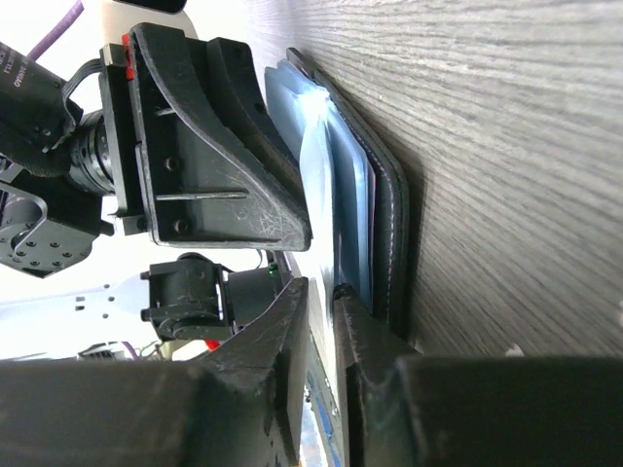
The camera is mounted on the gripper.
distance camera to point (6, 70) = 22.4 centimeters.
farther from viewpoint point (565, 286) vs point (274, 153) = Point (274, 153).
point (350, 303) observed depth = 11.6 centimeters.
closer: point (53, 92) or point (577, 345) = Point (577, 345).
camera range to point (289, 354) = 8.9 centimeters.
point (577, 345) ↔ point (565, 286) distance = 0.9 centimeters.
